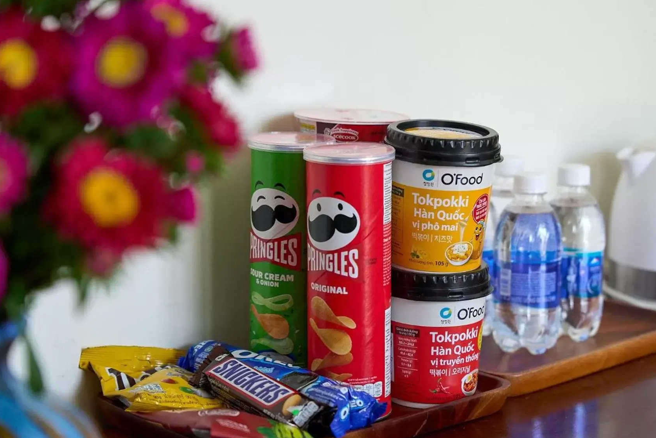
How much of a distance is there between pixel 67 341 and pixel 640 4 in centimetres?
114

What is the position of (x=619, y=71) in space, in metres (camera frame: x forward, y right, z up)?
(1.47, 0.51, 0.26)

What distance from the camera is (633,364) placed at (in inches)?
44.2

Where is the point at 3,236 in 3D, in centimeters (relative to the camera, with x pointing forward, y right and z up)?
(42, -16, -1)

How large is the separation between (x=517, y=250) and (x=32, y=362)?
76 centimetres

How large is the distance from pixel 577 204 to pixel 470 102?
21 cm

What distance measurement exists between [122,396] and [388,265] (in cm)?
29

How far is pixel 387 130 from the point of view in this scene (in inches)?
35.0

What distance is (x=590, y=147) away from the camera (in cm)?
144

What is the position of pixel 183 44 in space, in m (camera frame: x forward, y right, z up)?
(0.39, -0.07, 0.08)

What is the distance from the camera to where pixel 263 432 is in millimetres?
749

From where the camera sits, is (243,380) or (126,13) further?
(243,380)

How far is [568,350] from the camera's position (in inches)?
43.0

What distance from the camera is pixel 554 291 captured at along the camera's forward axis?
1083 mm

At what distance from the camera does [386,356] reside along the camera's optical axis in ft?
2.77

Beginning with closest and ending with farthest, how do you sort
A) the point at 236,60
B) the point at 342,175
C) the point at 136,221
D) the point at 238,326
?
the point at 136,221
the point at 236,60
the point at 342,175
the point at 238,326

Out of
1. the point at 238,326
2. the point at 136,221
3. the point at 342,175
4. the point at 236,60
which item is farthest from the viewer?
the point at 238,326

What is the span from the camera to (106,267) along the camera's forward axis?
15.1 inches

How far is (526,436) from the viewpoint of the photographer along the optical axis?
0.88 meters

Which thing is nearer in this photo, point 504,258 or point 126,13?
point 126,13

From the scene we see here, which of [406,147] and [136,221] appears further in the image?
[406,147]

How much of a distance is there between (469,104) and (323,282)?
20.0 inches

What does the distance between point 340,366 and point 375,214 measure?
15 centimetres
